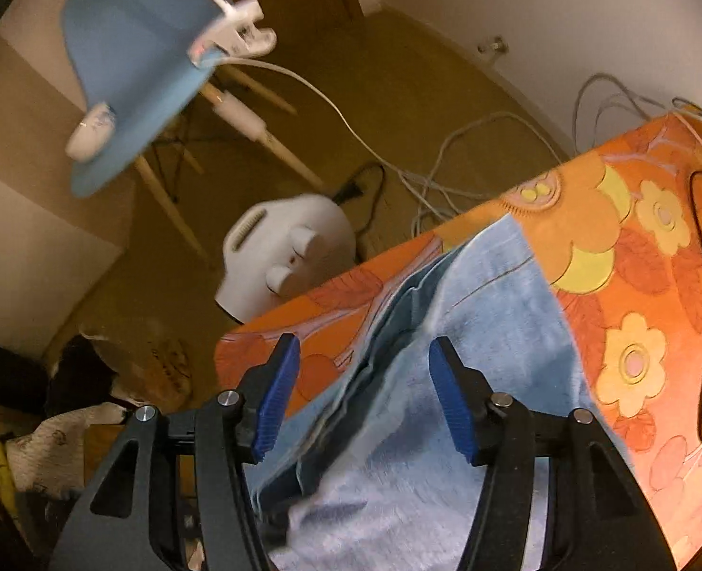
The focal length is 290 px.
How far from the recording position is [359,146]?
65.3 cm

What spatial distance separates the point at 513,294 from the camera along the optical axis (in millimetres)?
149

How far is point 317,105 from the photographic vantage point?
0.746 m

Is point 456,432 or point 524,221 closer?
point 456,432

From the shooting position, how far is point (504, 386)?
5.34 inches

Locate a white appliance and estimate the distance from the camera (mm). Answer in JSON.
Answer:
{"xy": [285, 262], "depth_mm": 354}

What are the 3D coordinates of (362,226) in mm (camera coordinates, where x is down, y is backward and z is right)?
(-119, -594, 23)

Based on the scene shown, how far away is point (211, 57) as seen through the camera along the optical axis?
24.1 cm

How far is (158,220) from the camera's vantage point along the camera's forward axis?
859 millimetres

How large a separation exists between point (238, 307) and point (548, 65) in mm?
710

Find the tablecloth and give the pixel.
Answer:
(647, 262)

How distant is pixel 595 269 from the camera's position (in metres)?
0.148

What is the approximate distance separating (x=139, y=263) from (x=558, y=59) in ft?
4.288

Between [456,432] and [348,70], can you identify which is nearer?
[456,432]

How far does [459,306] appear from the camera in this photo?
15.1 cm

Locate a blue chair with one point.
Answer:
(133, 72)

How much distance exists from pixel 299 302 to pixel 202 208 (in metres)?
0.767

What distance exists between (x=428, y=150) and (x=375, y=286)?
1.687 feet

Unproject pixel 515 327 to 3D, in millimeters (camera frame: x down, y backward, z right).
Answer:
(24, -144, 90)

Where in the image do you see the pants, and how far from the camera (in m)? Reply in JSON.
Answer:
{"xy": [494, 310], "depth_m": 0.150}

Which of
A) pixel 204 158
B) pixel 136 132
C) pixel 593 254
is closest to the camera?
pixel 593 254
